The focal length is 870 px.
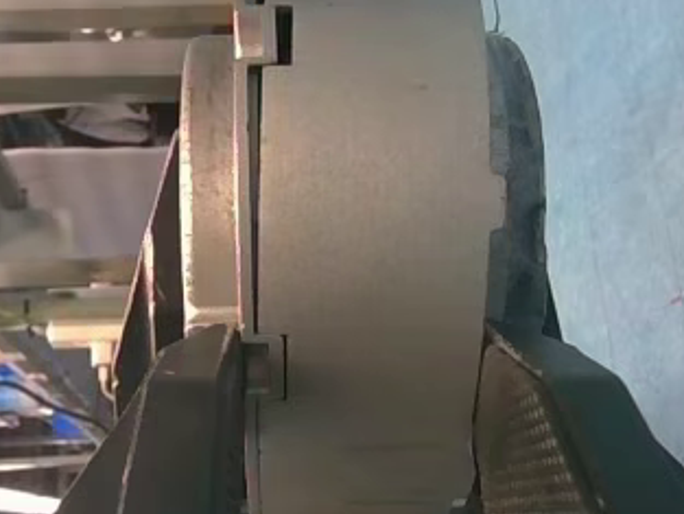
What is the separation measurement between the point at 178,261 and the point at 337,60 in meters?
0.04

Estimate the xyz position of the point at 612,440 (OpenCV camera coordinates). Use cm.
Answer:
(2.2, 1.5, 7.3)

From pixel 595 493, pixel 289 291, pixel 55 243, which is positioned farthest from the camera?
pixel 55 243

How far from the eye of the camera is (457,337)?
0.09 metres

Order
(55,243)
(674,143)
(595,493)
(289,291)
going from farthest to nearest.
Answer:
(55,243) > (674,143) > (289,291) > (595,493)

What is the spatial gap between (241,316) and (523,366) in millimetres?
29

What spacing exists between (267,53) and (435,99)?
19 millimetres

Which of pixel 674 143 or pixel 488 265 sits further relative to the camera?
pixel 674 143

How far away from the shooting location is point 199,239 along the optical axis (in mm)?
98

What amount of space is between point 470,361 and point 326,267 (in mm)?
18

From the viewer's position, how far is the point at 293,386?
3.65 inches

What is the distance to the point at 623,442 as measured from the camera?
2.88 inches

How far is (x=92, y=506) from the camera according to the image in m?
0.07

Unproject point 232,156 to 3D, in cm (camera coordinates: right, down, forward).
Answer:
(-1.2, -1.1, 9.8)

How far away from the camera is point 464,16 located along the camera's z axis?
9.7 cm

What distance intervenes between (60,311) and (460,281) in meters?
0.99

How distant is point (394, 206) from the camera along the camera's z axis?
90 millimetres

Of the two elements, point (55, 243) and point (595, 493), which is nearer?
point (595, 493)

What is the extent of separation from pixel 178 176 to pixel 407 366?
3.9cm

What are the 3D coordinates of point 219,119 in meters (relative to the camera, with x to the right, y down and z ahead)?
(-0.014, -0.016, 0.099)

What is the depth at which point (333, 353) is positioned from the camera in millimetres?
92

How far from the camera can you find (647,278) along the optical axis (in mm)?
224
